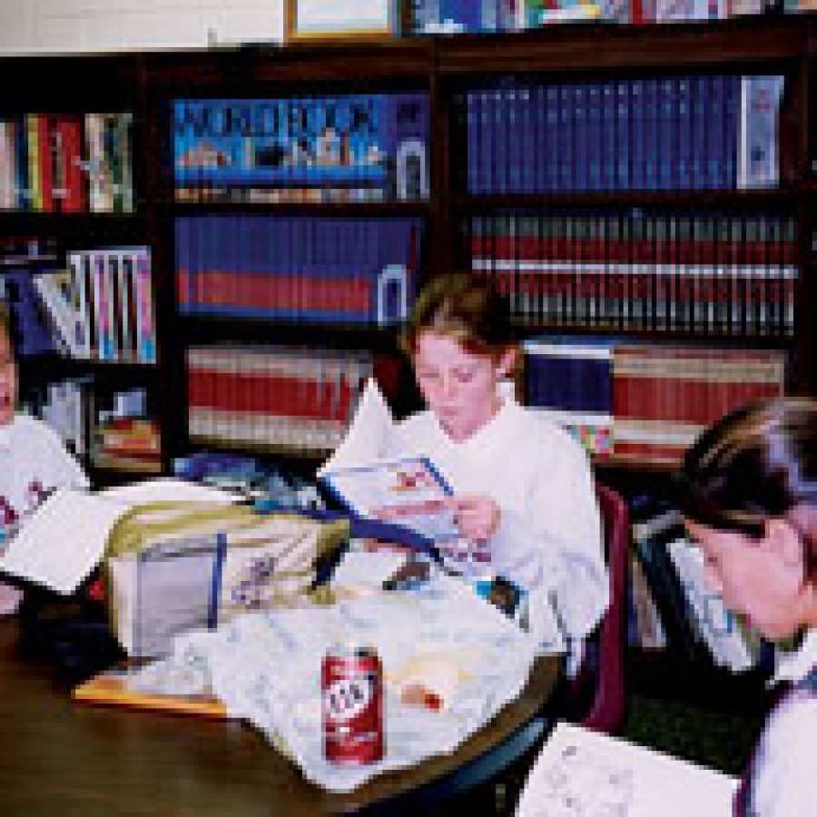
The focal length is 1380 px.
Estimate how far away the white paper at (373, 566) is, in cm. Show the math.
Endpoints: (330, 583), (406, 553)
Physical size ~ 12.7 cm
Apparent size = sqrt((406 - 330)**2 + (583 - 553)**2) = 82 px
Distance = focal length * physical size / apparent size = 1380 * 12.7 / 82 = 213.7 cm
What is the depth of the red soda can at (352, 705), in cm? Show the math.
Endpoints: (351, 648), (352, 765)
Physical size ~ 13.7 cm
Apparent size = sqrt((352 - 351)**2 + (765 - 648)**2) = 117 px
Distance = focal length * physical size / apparent size = 1380 * 13.7 / 117 = 161.6 cm
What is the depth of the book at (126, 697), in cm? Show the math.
Endpoints: (73, 690), (225, 709)
Physical size ~ 20.8 cm
Apparent size = sqrt((225 - 73)**2 + (709 - 690)**2) = 153 px
Distance = focal length * physical size / apparent size = 1380 * 20.8 / 153 = 187.6 cm
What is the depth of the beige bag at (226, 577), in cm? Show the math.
Endpoints: (109, 617), (349, 525)
Physical size ~ 37.3 cm
Apparent size = sqrt((349 - 109)**2 + (617 - 525)**2) = 257 px
Distance = focal length * physical size / apparent size = 1380 * 37.3 / 257 = 200.3 cm
